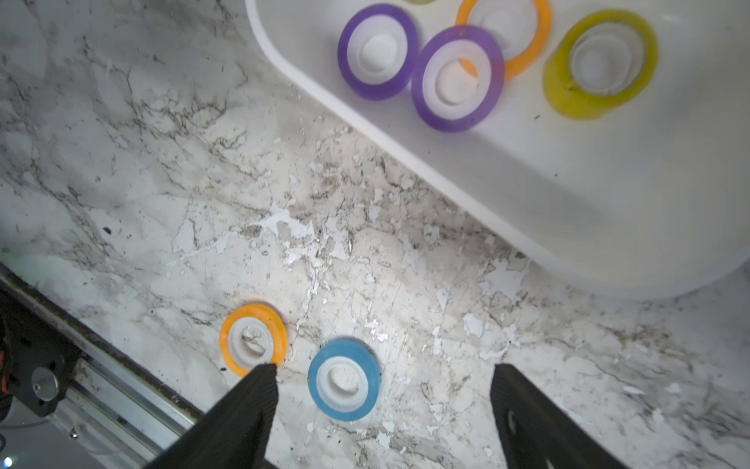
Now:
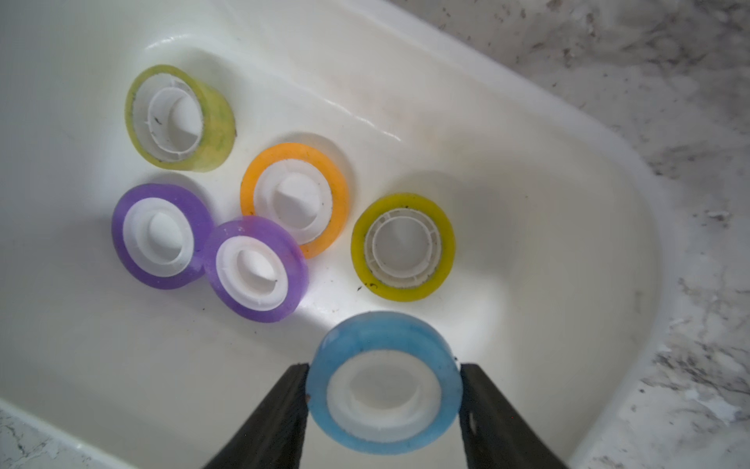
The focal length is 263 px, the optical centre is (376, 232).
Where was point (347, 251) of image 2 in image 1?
[534, 79]
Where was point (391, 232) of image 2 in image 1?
[585, 57]
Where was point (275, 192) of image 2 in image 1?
[483, 21]
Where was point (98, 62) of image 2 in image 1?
out of view
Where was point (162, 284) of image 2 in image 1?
[368, 93]
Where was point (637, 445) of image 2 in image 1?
out of view
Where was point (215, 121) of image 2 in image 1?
out of view
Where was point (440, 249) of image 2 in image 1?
[642, 60]
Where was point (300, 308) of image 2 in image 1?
[477, 131]
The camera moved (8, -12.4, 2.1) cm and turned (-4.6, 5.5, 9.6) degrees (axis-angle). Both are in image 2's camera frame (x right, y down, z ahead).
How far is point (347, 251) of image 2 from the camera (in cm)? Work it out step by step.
In image 1: (534, 79)
Lens distortion: small, but non-square pixels can throw off triangulation
Estimated depth ~ 14.0 cm
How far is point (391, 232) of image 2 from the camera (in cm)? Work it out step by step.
In image 1: (585, 57)
Lens distortion: small, but non-square pixels can throw off triangulation
Estimated depth ~ 13.1 cm
